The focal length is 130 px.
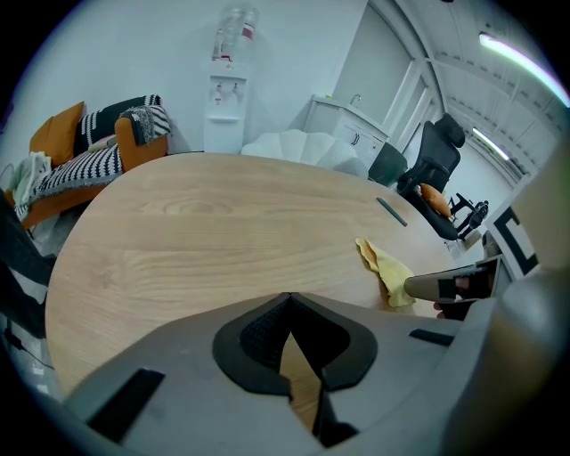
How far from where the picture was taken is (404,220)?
1.062 ft

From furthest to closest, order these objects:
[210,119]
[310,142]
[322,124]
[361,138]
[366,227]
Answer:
[361,138] > [322,124] > [310,142] > [210,119] > [366,227]

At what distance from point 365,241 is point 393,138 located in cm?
354.4

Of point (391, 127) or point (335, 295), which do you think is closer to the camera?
point (335, 295)

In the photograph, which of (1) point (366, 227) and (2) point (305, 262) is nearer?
(2) point (305, 262)

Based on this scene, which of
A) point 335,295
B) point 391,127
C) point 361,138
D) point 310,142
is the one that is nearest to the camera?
point 335,295

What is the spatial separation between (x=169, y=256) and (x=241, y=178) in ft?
0.58

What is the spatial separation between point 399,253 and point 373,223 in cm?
7.8

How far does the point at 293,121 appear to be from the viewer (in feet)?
4.03

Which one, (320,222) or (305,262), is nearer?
(305,262)

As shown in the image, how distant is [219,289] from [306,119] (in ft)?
5.63

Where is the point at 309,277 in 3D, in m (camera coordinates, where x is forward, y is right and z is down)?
(0.141, 0.023, 0.055)

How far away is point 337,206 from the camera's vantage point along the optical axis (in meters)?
0.26

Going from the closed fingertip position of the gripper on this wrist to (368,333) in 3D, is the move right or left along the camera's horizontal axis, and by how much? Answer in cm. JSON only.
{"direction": "right", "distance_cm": 2.8}

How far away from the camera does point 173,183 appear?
0.18 metres

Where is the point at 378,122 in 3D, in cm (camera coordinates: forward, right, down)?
(176.3, 159.6, -187.6)

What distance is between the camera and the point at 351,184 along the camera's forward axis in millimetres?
359

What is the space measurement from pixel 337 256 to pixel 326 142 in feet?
3.68

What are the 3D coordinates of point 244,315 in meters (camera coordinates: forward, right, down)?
(0.066, -0.024, 0.049)

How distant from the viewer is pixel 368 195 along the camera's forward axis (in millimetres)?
346

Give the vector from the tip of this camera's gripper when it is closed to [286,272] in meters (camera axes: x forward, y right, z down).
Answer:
(0.028, -0.010, -0.005)

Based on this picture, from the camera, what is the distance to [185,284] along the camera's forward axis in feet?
0.33

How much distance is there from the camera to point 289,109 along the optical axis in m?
1.11

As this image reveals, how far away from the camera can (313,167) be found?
35.7cm

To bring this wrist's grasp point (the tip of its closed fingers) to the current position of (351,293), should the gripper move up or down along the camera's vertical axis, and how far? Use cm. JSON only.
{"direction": "down", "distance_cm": 2.3}

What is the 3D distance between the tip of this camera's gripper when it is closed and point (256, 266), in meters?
0.05

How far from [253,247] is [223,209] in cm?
7.2
